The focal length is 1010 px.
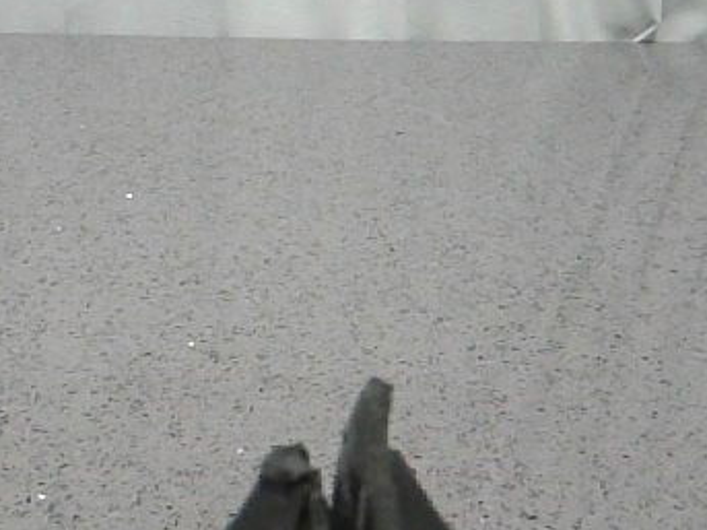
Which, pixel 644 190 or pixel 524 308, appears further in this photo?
pixel 644 190

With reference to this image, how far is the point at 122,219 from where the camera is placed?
0.53 m

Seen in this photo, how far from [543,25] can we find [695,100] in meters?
0.16

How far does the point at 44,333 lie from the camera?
1.442 feet

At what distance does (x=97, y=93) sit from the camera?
0.69 meters

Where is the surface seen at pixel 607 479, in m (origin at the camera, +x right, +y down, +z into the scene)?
(0.093, 0.079, 0.371)

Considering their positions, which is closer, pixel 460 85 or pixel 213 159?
pixel 213 159

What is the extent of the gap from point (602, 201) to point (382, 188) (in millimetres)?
124

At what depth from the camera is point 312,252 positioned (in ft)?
1.68

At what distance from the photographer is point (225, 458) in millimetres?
373

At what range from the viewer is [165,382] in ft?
1.35

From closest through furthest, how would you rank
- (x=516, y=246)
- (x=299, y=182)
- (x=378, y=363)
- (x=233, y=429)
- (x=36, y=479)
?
(x=36, y=479) < (x=233, y=429) < (x=378, y=363) < (x=516, y=246) < (x=299, y=182)

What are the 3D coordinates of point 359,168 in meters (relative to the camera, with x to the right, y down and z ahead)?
(0.004, -0.057, 0.600)

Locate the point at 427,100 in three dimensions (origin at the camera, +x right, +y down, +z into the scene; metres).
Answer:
(0.051, -0.113, 0.699)

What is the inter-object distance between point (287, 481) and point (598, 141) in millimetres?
574

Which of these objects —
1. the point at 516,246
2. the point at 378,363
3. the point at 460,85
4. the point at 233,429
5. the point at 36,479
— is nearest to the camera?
the point at 36,479

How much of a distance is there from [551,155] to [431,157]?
0.07 meters

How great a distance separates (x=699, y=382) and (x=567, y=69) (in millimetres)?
391

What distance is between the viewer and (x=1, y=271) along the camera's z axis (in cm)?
48.4

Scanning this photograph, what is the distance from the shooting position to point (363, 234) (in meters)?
0.53

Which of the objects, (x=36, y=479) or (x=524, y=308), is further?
(x=524, y=308)

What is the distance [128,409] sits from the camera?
15.62 inches

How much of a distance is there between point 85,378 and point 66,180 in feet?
0.62
